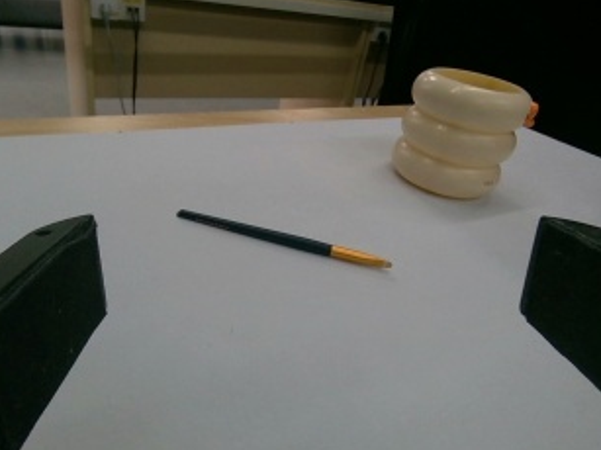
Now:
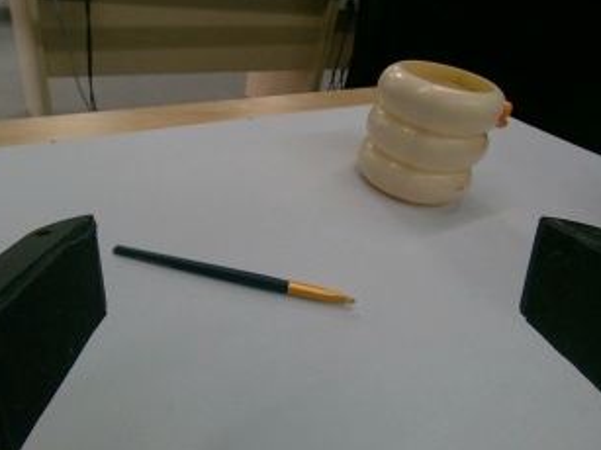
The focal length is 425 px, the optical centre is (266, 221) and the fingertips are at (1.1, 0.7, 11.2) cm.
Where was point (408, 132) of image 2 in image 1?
[440, 129]
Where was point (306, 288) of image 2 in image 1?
[347, 251]
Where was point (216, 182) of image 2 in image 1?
[262, 170]
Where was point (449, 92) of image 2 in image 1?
[479, 92]
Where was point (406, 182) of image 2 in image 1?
[438, 176]
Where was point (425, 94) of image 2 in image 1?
[457, 93]
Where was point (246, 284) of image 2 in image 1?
[293, 246]
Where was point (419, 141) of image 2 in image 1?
[451, 137]
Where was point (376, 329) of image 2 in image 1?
[411, 289]
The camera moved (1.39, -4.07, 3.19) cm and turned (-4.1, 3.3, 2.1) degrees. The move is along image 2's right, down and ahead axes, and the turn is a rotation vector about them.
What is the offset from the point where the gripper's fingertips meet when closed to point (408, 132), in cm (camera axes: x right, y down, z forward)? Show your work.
Same point in image 1: (440, 129)
Lens distortion: small
Without the rotation = (440, 129) rotated by (4.1, -3.3, -2.1) degrees = (411, 93)
Shift in y = 93 - 132 = -39 px
Pixels from centre = 93 - 221 = -128 px
Depth = (focal length * move down - pixels from centre * move ahead) / shift = (425 * (-4.07) - (-128) * 3.19) / (-39) = (-1729.75 - (-408.32)) / (-39) = -1321.43 / (-39) = 33.9 cm
Right of the camera ~ 11.4 cm
Down from the camera ~ -7.2 cm
Offset = (right, down, depth) - fingertips = (11.4, -7.2, 33.9) - (1.1, 0.7, 11.2) = (10.3, -7.9, 22.7) cm
Between the fingers? no
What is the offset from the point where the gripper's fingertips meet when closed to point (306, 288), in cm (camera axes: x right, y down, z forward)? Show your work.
Same point in image 1: (347, 251)
Lens distortion: small
Without the rotation = (347, 251) rotated by (4.1, -3.3, -2.1) degrees = (322, 218)
Shift in y = 218 - 288 = -70 px
Pixels from centre = 218 - 221 = -3 px
Depth = (focal length * move down - pixels from centre * move ahead) / shift = (425 * (-4.07) - (-3) * 3.19) / (-70) = (-1729.75 - (-9.57)) / (-70) = -1720.18 / (-70) = 24.6 cm
Right of the camera = (x - centre x) * depth / focal length = (306 - 266) * 24.6 / 425 = 2.3 cm
Down from the camera = (y - centre y) * depth / focal length = (288 - 221) * 24.6 / 425 = 3.9 cm
Offset = (right, down, depth) - fingertips = (2.3, 3.9, 24.6) - (1.1, 0.7, 11.2) = (1.2, 3.2, 13.4) cm
Between the fingers? no
